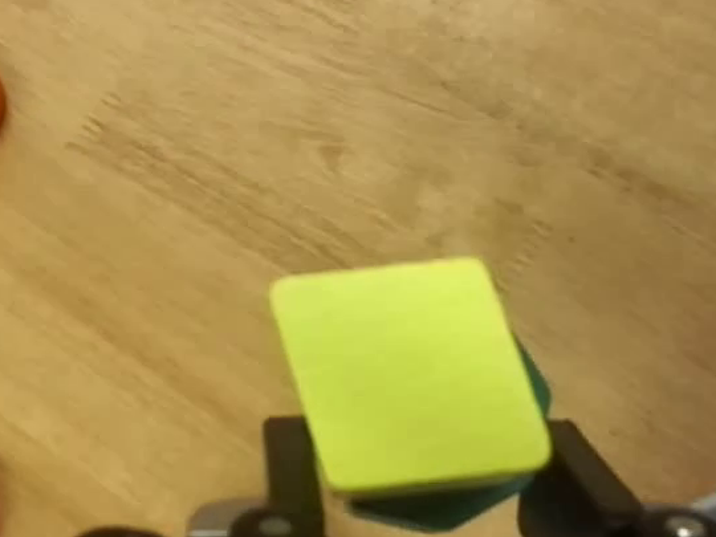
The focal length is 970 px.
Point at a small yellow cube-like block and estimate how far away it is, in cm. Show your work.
Location: (423, 415)
Edge pixels: (302, 406), (514, 343)
Apparent size = √((514 − 302)² + (406 − 343)²) = 221 px
True size ≈ 3.5 cm
Depth = focal length × true size ÷ apparent size = 970 × 3.5 ÷ 221 = 15.4 cm
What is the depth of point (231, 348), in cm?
28.4
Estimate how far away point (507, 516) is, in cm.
26.9
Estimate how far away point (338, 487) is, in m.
0.145
